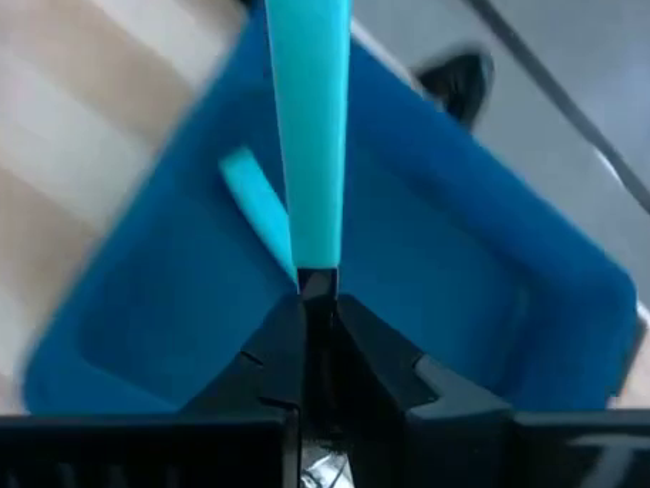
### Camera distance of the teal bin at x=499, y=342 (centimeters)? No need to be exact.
31

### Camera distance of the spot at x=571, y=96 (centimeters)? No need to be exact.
163

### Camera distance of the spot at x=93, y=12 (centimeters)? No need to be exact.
21

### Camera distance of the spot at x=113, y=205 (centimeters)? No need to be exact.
21

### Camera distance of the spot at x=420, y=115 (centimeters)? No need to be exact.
23

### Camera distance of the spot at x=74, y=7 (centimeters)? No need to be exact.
21

